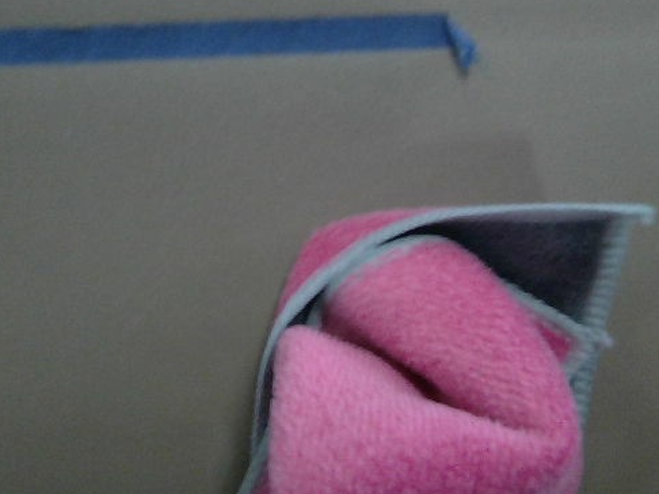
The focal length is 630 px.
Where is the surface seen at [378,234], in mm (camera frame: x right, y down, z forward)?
(13, -3, 162)

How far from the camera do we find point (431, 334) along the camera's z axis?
142mm

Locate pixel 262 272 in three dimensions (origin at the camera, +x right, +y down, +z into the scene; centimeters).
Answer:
(-2.0, 0.7, 18.2)

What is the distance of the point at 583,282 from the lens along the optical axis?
177 mm

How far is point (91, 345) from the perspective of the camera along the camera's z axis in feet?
0.58

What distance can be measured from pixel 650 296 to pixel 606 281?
31 millimetres

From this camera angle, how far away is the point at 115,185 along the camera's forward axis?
0.17 meters

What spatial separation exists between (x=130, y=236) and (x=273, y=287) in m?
0.04

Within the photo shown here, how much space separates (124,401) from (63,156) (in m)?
0.07

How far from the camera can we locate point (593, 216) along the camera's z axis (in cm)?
17.2

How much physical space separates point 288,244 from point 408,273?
44mm

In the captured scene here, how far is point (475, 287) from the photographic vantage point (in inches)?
5.83

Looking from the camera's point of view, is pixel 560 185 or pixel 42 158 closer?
pixel 42 158

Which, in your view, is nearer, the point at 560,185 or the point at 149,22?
the point at 149,22

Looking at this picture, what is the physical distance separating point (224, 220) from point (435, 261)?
6.2 centimetres

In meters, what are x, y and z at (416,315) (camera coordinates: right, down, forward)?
(0.020, 0.016, 0.146)

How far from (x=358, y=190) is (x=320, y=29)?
47 millimetres

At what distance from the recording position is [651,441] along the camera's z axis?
206 millimetres

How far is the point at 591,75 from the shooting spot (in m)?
0.19

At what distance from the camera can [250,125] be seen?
176 millimetres
